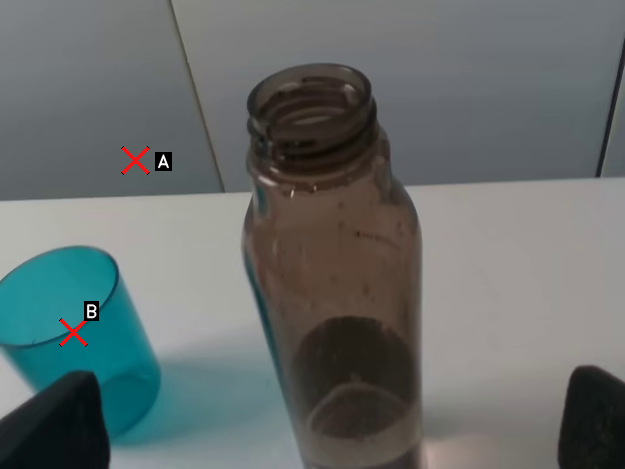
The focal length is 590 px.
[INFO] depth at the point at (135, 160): 65.6cm.
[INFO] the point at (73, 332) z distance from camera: 27.4cm.
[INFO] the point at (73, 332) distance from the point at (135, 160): 41.1cm.
